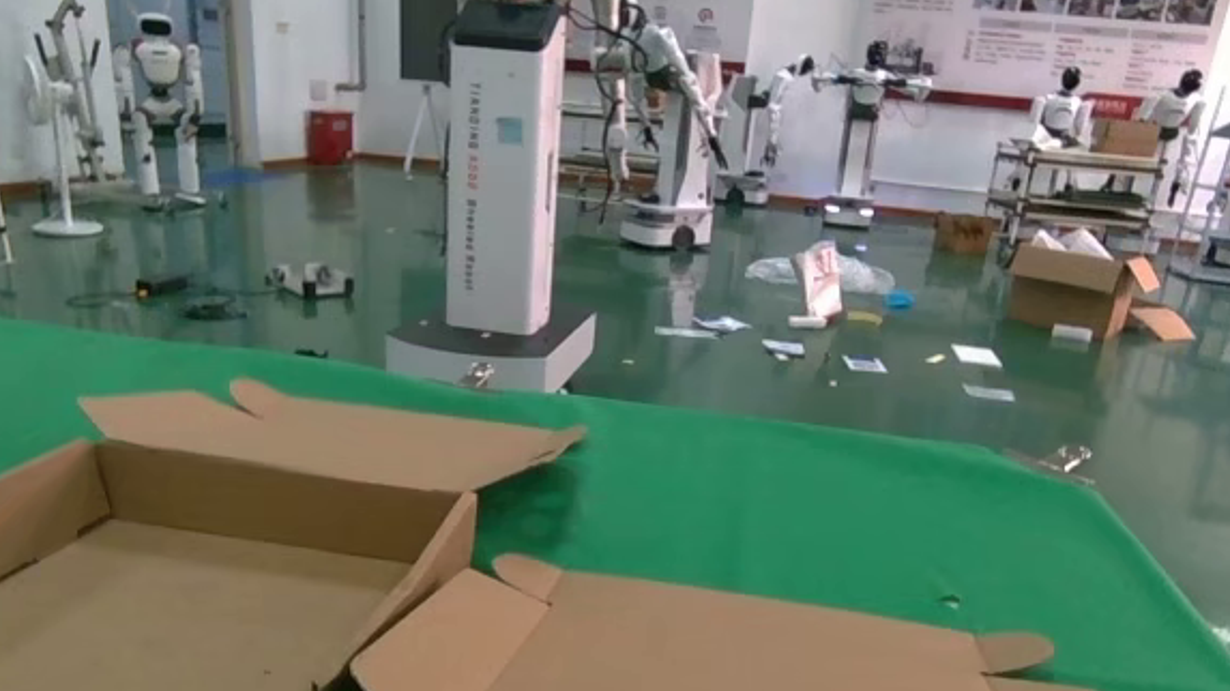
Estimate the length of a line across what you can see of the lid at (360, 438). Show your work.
True size ≈ 31.0 cm
Endpoints: (83, 399), (540, 464)
Size in pixels = √((540 - 83)² + (464 - 399)²) = 462 px
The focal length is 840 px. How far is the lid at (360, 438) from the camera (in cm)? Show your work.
Depth = focal length · true size / size in pixels = 840 · 31.0 / 462 = 56.4 cm
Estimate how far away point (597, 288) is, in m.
4.462
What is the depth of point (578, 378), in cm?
314.9
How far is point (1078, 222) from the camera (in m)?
5.827
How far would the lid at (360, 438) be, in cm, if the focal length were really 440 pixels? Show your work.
Depth = focal length · true size / size in pixels = 440 · 31.0 / 462 = 29.5 cm
